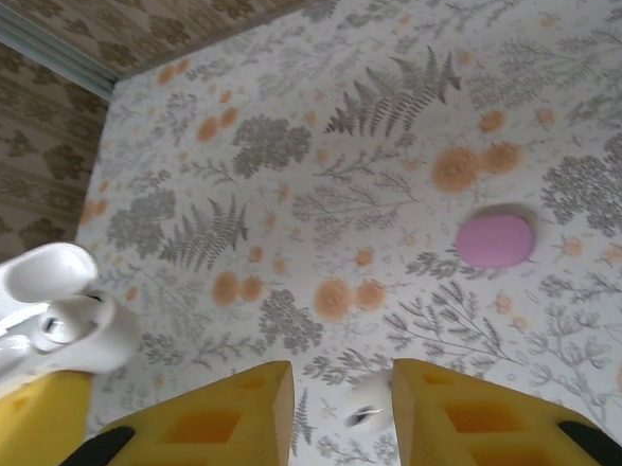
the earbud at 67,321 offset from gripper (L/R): Left: 9 cm
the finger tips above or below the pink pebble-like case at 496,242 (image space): Below
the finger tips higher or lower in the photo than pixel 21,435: Higher
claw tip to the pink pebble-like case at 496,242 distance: 26 cm
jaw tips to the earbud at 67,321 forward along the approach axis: 4 cm
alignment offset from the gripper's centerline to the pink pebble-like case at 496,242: Right: 13 cm, then down: 8 cm
